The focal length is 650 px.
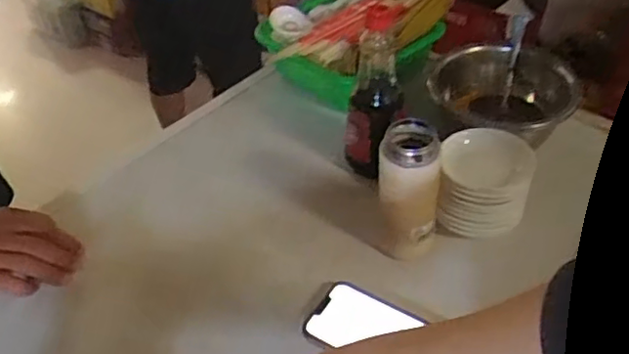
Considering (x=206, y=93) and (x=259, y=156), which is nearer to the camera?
(x=259, y=156)

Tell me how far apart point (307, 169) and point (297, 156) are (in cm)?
2.4

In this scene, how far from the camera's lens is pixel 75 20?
2.492 metres

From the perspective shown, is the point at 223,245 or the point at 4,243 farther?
the point at 223,245

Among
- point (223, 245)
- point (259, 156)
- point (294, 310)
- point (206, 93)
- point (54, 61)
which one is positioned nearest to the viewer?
point (294, 310)

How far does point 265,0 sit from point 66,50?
977mm

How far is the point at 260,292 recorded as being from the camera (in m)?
0.675

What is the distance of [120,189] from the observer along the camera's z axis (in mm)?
776

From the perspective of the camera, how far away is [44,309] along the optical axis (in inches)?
25.63

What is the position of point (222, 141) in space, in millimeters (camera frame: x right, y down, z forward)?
(-118, -46, 832)

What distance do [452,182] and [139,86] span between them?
186.9 centimetres

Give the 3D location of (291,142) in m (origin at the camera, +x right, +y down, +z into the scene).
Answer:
(-0.029, -0.044, 0.815)

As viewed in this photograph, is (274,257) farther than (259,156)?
No

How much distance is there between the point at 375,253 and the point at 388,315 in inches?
3.29

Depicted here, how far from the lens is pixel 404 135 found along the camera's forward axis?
2.060ft

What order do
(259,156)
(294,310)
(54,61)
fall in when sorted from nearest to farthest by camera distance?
1. (294,310)
2. (259,156)
3. (54,61)

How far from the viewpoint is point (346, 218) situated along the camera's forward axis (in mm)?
730

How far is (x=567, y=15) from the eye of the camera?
169.8 centimetres

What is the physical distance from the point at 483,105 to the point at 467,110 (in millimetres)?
21

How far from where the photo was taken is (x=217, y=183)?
2.591ft

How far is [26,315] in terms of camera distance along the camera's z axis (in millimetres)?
644

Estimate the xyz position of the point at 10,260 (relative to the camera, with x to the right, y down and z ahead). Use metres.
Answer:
(-0.308, 0.085, 0.657)

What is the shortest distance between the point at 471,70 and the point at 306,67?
0.210m
